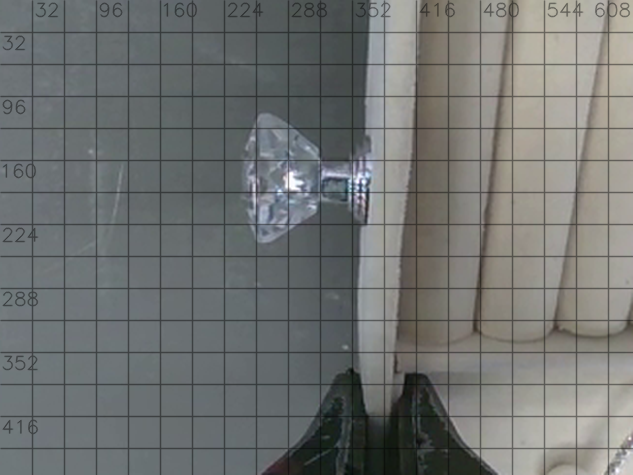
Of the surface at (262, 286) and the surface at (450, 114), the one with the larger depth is the surface at (262, 286).
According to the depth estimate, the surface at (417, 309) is 165 mm from the camera.
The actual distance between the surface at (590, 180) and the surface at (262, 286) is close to 89 mm.
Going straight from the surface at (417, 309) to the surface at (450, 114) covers 43 mm.
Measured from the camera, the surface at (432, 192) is 156 mm away.
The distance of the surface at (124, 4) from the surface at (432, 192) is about 77 mm.
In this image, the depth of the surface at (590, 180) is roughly 158 mm.
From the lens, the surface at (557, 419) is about 186 mm away.
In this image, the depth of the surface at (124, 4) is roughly 170 mm.
